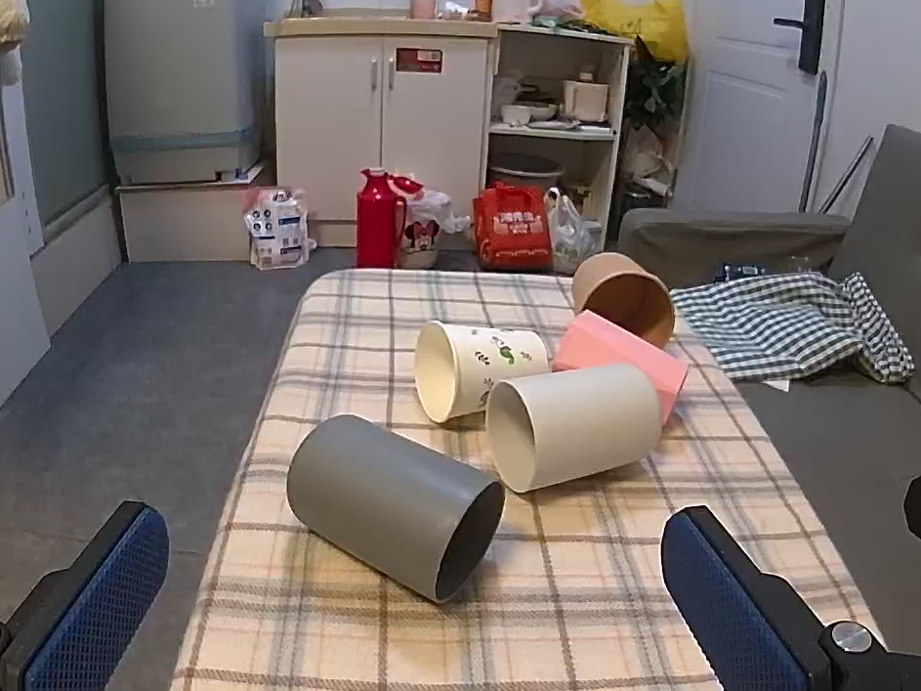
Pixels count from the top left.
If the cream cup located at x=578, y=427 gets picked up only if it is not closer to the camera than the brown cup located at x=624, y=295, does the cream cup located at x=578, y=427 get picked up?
No.

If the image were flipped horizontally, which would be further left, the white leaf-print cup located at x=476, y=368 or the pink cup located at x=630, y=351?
The pink cup.

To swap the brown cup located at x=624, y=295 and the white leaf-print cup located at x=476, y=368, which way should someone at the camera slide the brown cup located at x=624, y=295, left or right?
Left.

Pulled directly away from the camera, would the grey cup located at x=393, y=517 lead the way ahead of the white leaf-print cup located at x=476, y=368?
No.

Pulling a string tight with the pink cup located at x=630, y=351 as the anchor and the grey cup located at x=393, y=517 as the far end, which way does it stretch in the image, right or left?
Left.

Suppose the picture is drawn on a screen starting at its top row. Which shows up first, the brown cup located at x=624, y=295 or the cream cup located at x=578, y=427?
The brown cup.

